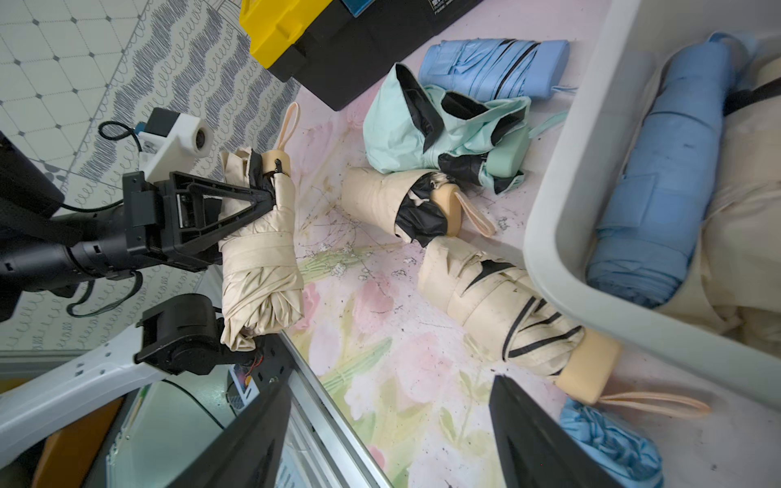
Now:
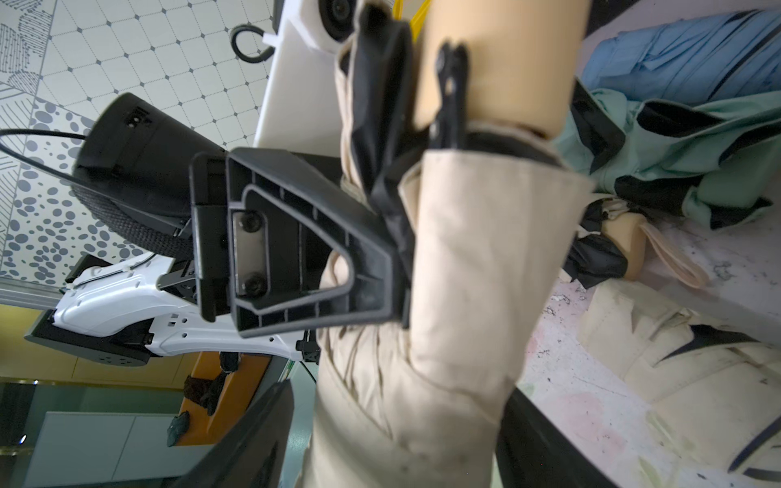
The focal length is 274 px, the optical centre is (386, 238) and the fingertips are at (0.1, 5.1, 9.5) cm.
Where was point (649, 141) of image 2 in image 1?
[455, 126]
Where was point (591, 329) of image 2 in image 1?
[425, 278]
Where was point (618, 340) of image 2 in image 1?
[440, 282]
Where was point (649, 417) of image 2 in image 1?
[465, 338]
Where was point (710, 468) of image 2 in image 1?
[497, 363]
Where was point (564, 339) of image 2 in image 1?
[413, 294]
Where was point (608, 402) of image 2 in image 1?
[441, 336]
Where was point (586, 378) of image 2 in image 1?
[427, 321]
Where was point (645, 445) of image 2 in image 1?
[463, 360]
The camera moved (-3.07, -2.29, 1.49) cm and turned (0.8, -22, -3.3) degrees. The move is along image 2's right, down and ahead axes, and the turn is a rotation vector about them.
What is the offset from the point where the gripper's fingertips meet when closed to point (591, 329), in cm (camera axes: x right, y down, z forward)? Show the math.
Same point in image 1: (425, 278)
Lens distortion: small
Without the rotation = (425, 278) rotated by (-0.8, 22, 3.3) degrees = (542, 294)
Shift in x = 542 − 591 = -49 px
Pixels from centre = 542 − 386 = 156 px
Depth = (focal length × move right − pixels from centre × move ahead) ÷ shift = (274 × (-3.07) − 156 × 1.49) ÷ (-49) = (-841.18 − 232.44) ÷ (-49) = -1073.62 ÷ (-49) = 21.9 cm
Right of the camera ≈ 16.4 cm
Down from the camera ≈ 6.7 cm
From the fingertips = (right, down, depth) − fingertips = (16.4, 6.7, 21.9) − (0.1, 5.1, 9.5) = (16.3, 1.6, 12.4) cm
If I closed now, would that point be between the fingertips? no
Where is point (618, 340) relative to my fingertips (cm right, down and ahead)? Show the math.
Same point in image 1: (440, 282)
Lens distortion: small
Without the rotation = (440, 282) rotated by (-0.8, 22, 3.3) degrees = (562, 301)
Shift in x = 562 − 618 = -56 px
Pixels from centre = 562 − 386 = 176 px
Depth = (focal length × move right − pixels from centre × move ahead) ÷ shift = (274 × (-3.07) − 176 × 1.49) ÷ (-56) = (-841.18 − 262.24) ÷ (-56) = -1103.42 ÷ (-56) = 19.7 cm
Right of the camera ≈ 16.7 cm
Down from the camera ≈ 6.8 cm
From the fingertips = (right, down, depth) − fingertips = (16.7, 6.8, 19.7) − (0.1, 5.1, 9.5) = (16.6, 1.7, 10.2) cm
If I closed now, would that point be between the fingertips? no
